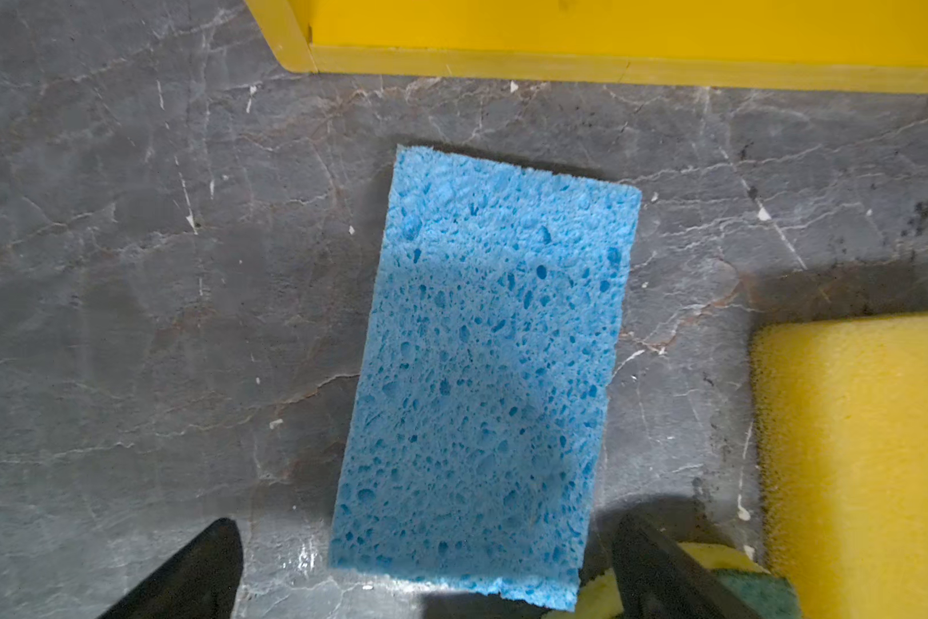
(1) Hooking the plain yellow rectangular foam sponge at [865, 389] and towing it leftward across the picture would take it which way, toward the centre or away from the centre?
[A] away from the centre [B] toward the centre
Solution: [B] toward the centre
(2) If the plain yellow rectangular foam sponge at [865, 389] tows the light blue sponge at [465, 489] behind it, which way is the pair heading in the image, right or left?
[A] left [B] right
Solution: [B] right
